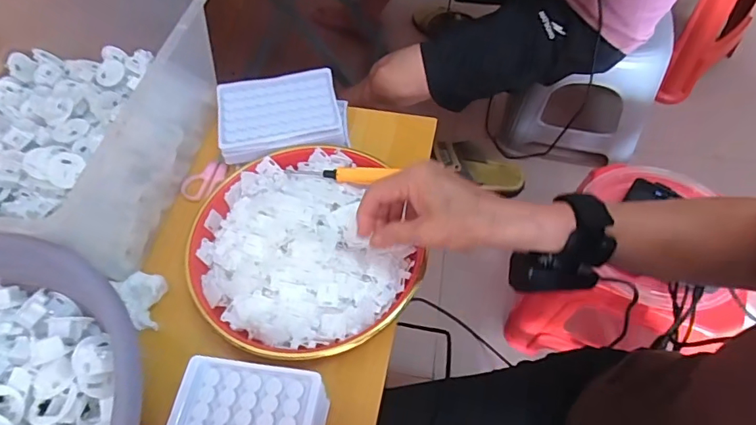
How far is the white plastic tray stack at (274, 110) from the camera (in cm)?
54.8
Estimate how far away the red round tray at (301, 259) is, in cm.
45.0
